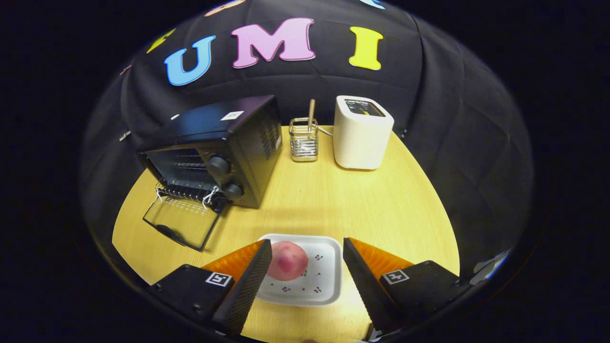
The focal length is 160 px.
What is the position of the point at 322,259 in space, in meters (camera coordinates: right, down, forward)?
(0.024, 0.160, 0.232)

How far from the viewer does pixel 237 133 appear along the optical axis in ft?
0.659

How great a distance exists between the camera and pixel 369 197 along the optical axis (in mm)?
328

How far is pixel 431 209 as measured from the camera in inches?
11.25

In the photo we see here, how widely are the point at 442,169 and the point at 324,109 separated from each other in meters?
0.736

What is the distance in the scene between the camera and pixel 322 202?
32.7cm

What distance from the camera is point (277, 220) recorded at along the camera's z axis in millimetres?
295

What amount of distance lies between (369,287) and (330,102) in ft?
2.518

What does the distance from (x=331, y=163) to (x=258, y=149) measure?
211mm

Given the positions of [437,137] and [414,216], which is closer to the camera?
[414,216]

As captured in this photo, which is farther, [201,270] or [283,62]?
[283,62]

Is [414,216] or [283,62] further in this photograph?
[283,62]

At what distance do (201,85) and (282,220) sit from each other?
79.8 centimetres

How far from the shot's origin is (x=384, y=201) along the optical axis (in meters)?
0.317

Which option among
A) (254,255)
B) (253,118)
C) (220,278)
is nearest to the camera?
(220,278)

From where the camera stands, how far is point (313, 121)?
43.9 cm

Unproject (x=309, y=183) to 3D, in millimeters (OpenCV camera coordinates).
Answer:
(1, 16, 368)

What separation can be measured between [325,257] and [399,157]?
404 millimetres

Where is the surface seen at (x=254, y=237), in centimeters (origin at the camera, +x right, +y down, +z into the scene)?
(-10.3, 13.0, 26.7)

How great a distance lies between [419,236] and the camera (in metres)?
0.242

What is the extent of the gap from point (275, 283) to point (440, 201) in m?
0.436

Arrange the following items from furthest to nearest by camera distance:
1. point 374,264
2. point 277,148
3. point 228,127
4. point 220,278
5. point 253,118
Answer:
point 277,148, point 253,118, point 228,127, point 374,264, point 220,278

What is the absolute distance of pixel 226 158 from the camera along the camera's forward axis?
0.680ft
